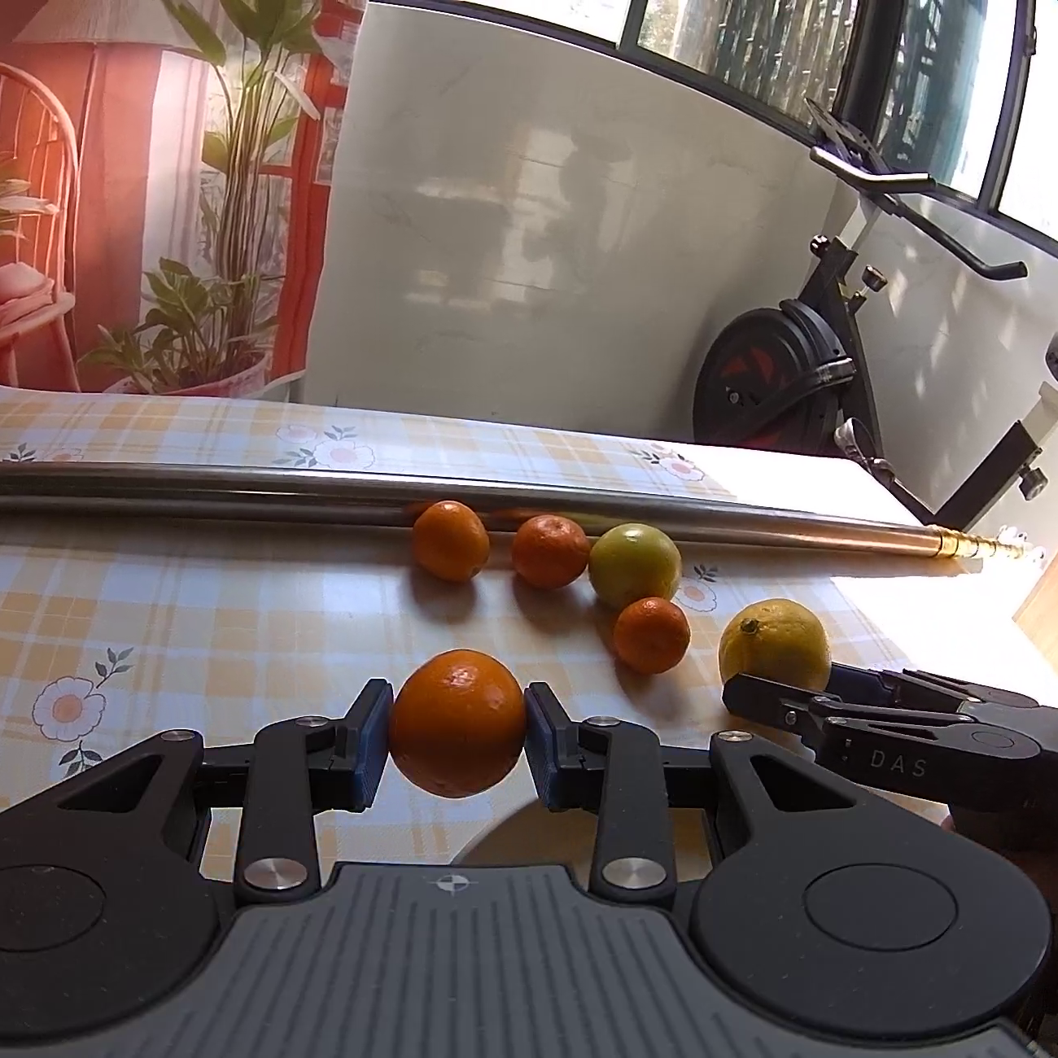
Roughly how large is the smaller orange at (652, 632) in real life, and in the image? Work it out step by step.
Actual size ≈ 3.7 cm
Opposite edges: (635, 672), (666, 600)
Size in the image = √((666 − 635)² + (672 − 600)²) = 78 px
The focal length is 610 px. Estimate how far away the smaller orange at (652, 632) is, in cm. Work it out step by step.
Distance from the camera = focal length × actual size / size in the image = 610 × 3.7 / 78 = 28.9 cm
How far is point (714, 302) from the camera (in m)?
1.41
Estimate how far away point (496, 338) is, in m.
1.40
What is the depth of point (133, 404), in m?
0.39
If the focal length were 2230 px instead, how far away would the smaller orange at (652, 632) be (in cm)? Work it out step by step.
Distance from the camera = focal length × actual size / size in the image = 2230 × 3.7 / 78 = 105.8 cm
